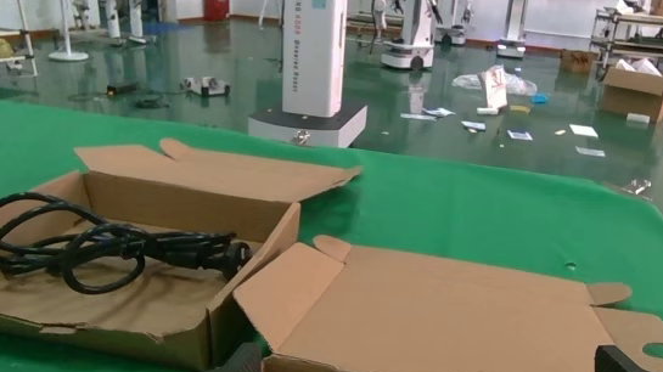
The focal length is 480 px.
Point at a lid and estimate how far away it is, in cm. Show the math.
Location: (282, 182)
Edge pixels: (77, 148), (331, 188)
Span in pixels = √((331 − 77)² + (188 − 148)²) = 257 px
Physical span ≈ 30.5 cm
Depth = focal length × physical span / span in pixels = 480 × 30.5 / 257 = 57.0 cm
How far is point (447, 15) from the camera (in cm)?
679.6
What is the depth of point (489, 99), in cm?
422.3
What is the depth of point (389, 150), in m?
3.06
